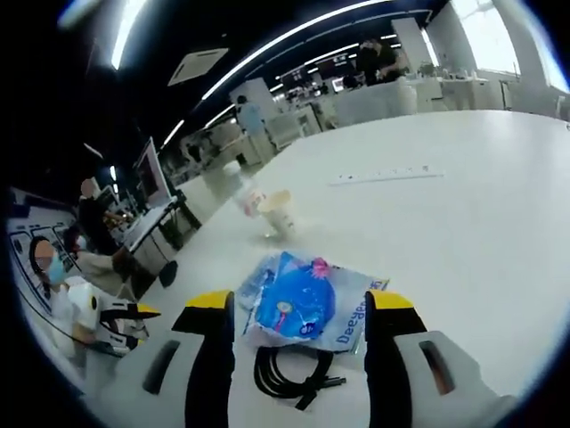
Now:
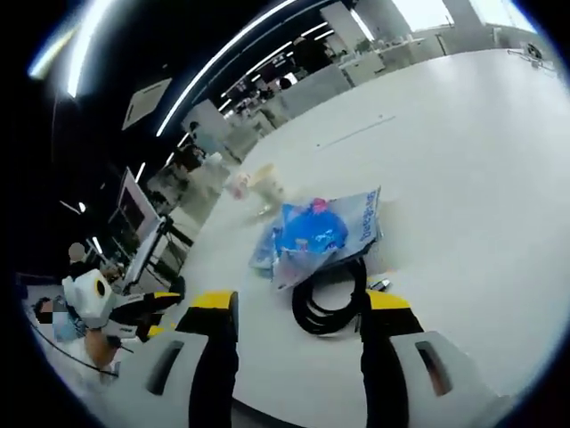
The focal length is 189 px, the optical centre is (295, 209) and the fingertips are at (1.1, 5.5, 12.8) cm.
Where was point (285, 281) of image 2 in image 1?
[254, 342]
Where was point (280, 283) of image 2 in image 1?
[249, 339]
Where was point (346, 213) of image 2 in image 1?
[343, 290]
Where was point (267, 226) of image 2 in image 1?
[264, 261]
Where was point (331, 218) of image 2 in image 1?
[326, 289]
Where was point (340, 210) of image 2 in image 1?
[340, 283]
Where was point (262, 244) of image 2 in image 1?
[251, 279]
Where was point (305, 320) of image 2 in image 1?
[263, 382]
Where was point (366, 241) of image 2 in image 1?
[339, 346]
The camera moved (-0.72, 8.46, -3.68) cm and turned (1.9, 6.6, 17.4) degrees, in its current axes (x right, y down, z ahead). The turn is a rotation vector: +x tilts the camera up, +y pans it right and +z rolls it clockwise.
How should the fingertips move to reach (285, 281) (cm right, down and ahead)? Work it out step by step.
Match in image 1: (254, 342)
Lens distortion: too large to triangulate
Depth by eye ≈ 20.0 cm
Right of the camera ≈ -1.1 cm
Down from the camera ≈ 8.1 cm
From the fingertips = (right, down, depth) − fingertips = (-1.1, 8.1, 20.0) − (1.1, 5.5, 12.8) = (-2.2, 2.6, 7.2) cm
Would closing now pinch that exact spot? no
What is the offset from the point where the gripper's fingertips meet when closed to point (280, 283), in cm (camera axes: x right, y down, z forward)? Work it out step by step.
Match in image 1: (249, 339)
Lens distortion: too large to triangulate
Depth by eye ≈ 20.2 cm
Right of the camera ≈ -1.7 cm
Down from the camera ≈ 8.5 cm
From the fingertips = (right, down, depth) − fingertips = (-1.7, 8.5, 20.2) − (1.1, 5.5, 12.8) = (-2.8, 3.0, 7.4) cm
Would closing now pinch that exact spot? no
